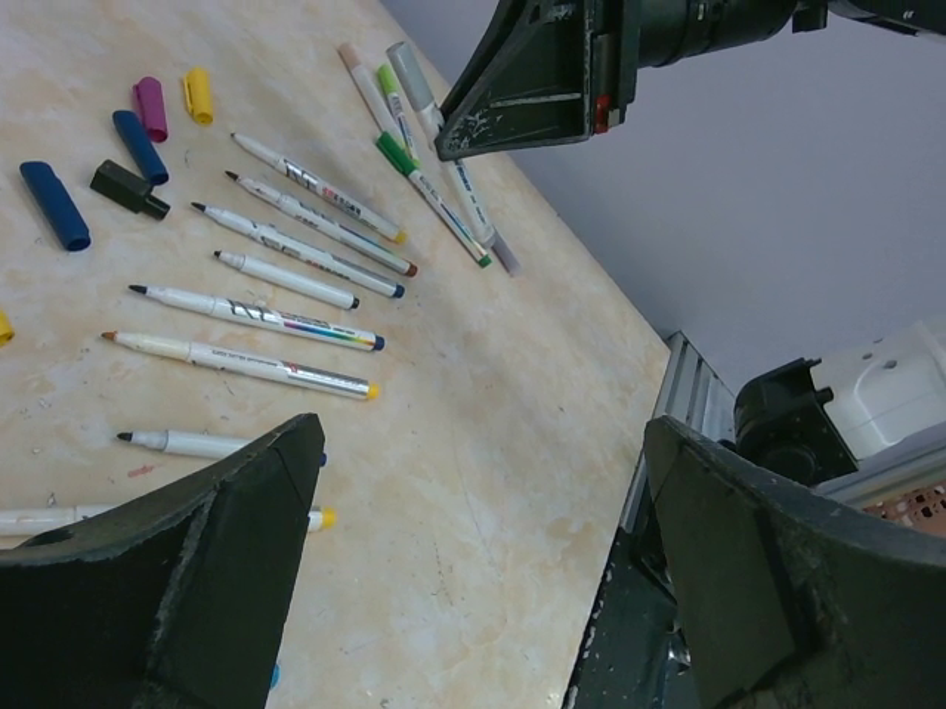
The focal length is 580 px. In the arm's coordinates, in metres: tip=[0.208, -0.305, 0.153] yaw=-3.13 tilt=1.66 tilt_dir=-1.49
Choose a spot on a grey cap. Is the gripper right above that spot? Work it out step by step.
Grey cap: pixel (402, 58)
Going straight down, the gripper lands at: (262, 607)
Error right in the image ~ -0.052 m (measured in the arm's xy plane; from this camera angle, the point appears right of the landing spot)
Error up in the image ~ 0.202 m
Image right, in the arm's axes = (cos(yaw), sin(yaw)) = (cos(-3.13), sin(-3.13)) = (-1.000, -0.012)
Image up, in the arm's axes = (-sin(yaw), cos(yaw)) = (0.012, -1.000)
Move = error right * image right + error up * image up = -0.052 * (-1.000, -0.012) + 0.202 * (0.012, -1.000) = (0.054, -0.201) m
Target = tip + move = (0.208, -0.305) + (0.054, -0.201) = (0.262, -0.506) m
Length of the move = sqrt(0.054**2 + (-0.201)**2) = 0.208 m
Lined up (within 0.02 m)? 0.208 >= 0.02, so no
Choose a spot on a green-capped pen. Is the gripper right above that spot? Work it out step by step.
Green-capped pen: pixel (386, 144)
Going straight down, the gripper lands at: (262, 607)
Error right in the image ~ -0.015 m (measured in the arm's xy plane; from this camera angle, the point appears right of the landing spot)
Error up in the image ~ 0.373 m
Image right, in the arm's axes = (cos(yaw), sin(yaw)) = (cos(-3.13), sin(-3.13)) = (-1.000, -0.012)
Image up, in the arm's axes = (-sin(yaw), cos(yaw)) = (0.012, -1.000)
Move = error right * image right + error up * image up = -0.015 * (-1.000, -0.012) + 0.373 * (0.012, -1.000) = (0.019, -0.373) m
Target = tip + move = (0.208, -0.305) + (0.019, -0.373) = (0.227, -0.678) m
Length of the move = sqrt(0.019**2 + (-0.373)**2) = 0.373 m
Lined up (within 0.02 m)? 0.373 >= 0.02, so no
